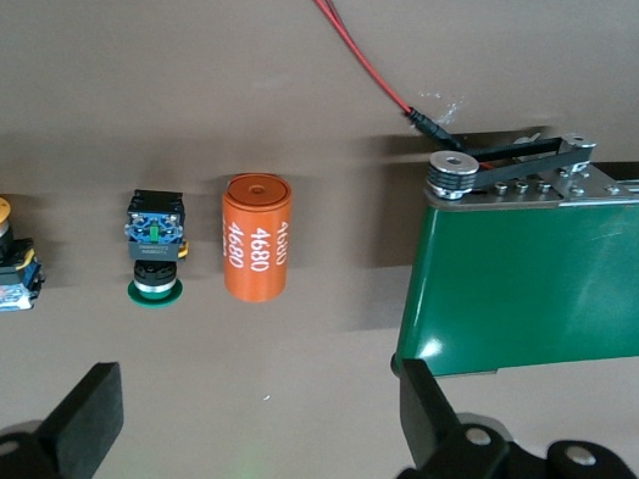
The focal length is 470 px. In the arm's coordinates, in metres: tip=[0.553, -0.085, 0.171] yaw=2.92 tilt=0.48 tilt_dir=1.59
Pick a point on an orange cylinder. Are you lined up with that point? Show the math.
Orange cylinder: at (256, 199)
Going straight down, the gripper lands at: (244, 145)
Gap right in the image: about 0.005 m
Gap up in the image: about -0.021 m
Image right, in the arm's axes = (cos(yaw), sin(yaw)) = (cos(2.92), sin(2.92)) = (-0.976, 0.220)
Image up, in the arm's axes = (-sin(yaw), cos(yaw)) = (-0.220, -0.976)
Move = gap right * image right + gap up * image up = 0.005 * (-0.976, 0.220) + (-0.021) * (-0.220, -0.976) = (0.000, 0.022) m
Goal = tip + move = (0.553, -0.085) + (0.000, 0.022) = (0.553, -0.063) m
Distance to move = sqrt(0.000^2 + 0.022^2) = 0.022 m
Lined up (within 0.02 m)? 0.022 >= 0.02, so no
